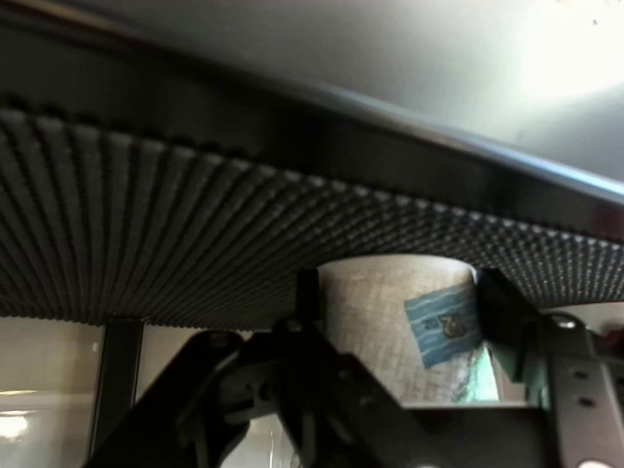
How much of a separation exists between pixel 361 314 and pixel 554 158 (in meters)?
0.067

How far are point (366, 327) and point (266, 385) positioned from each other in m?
0.035

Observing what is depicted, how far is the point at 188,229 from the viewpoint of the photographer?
12.7 centimetres

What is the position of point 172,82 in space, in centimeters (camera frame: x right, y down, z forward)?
(-2.0, -2.1, 6.8)

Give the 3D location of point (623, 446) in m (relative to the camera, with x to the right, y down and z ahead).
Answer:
(0.048, 0.032, 0.072)

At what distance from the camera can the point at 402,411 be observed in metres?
0.082

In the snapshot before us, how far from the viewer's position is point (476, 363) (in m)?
0.138

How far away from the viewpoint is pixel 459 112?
0.281 ft

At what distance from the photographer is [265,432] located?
0.396m

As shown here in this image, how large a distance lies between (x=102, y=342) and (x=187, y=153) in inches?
11.54

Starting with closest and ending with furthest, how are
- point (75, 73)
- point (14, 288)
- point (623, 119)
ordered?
point (75, 73) → point (623, 119) → point (14, 288)

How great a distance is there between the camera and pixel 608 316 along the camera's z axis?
0.230 metres

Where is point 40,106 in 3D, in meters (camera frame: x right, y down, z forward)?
(-0.042, -0.020, 0.073)

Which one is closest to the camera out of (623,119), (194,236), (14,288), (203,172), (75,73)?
(75,73)

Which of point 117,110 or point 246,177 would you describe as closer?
point 117,110

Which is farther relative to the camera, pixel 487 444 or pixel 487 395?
pixel 487 395

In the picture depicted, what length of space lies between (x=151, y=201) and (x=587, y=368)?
0.100 m

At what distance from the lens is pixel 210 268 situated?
17.2 cm

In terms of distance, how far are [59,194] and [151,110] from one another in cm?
4.9

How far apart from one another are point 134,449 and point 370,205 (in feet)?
0.218

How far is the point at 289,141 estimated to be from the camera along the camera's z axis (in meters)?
0.082

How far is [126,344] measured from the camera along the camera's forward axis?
33.8cm

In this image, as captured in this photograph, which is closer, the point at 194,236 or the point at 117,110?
the point at 117,110
